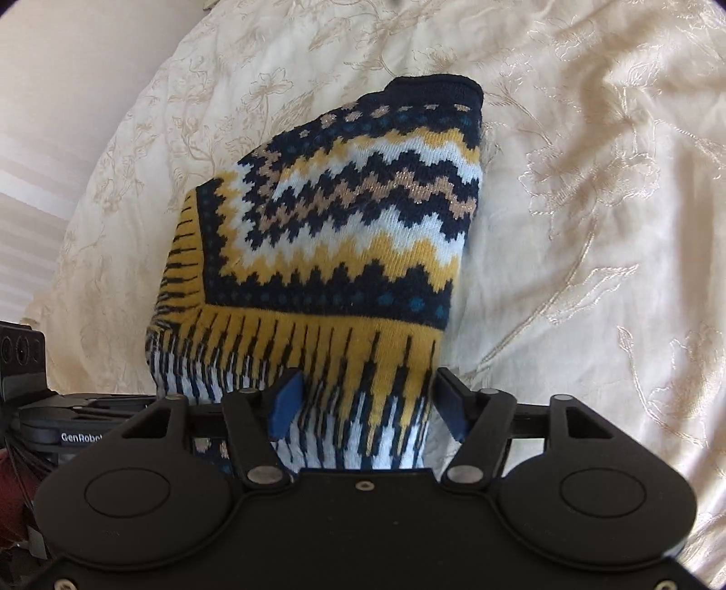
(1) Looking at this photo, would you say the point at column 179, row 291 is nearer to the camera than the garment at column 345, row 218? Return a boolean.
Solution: False
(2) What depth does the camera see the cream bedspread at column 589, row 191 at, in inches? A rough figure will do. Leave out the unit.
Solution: 6
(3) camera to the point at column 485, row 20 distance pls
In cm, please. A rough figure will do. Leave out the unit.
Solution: 22
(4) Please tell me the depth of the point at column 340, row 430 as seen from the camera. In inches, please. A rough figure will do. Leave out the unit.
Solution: 5
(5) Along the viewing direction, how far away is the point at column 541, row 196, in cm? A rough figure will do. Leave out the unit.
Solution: 17
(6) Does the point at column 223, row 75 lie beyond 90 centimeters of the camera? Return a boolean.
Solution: False
